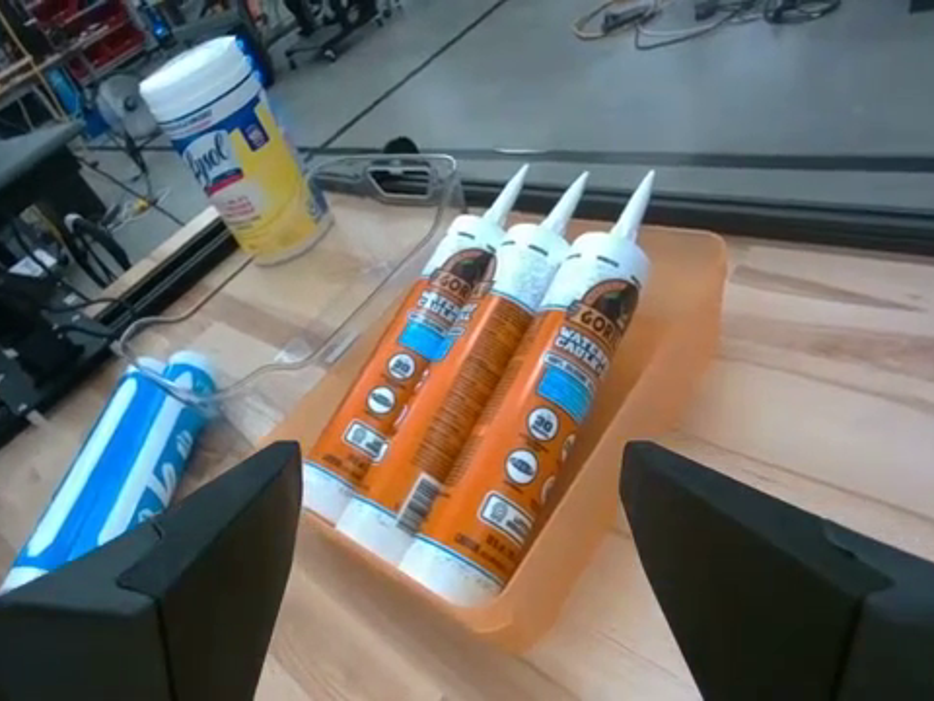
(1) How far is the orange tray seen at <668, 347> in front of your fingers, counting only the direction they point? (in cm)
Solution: 19.3 cm
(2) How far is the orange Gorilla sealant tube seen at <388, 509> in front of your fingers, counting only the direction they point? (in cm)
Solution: 17.6 cm
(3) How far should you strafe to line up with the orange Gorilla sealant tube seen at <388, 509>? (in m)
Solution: left by 0.017 m
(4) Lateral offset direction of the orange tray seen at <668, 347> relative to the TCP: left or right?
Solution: right
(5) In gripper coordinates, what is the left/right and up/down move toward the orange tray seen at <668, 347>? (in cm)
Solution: right by 12.2 cm; down by 5.3 cm
